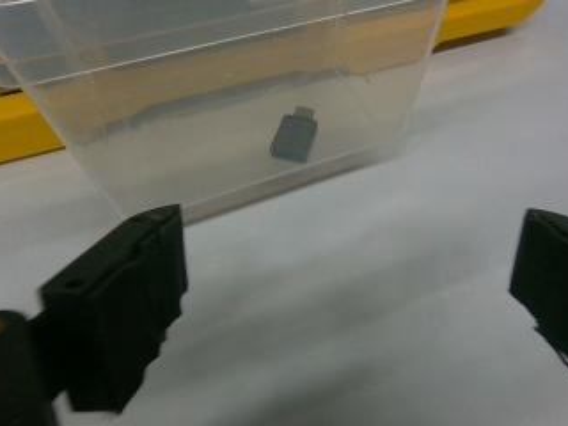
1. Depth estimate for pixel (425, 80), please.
21.1 centimeters
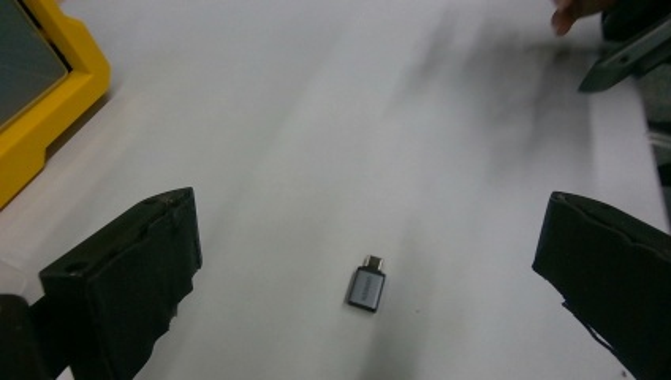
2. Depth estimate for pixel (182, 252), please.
8.0 centimeters
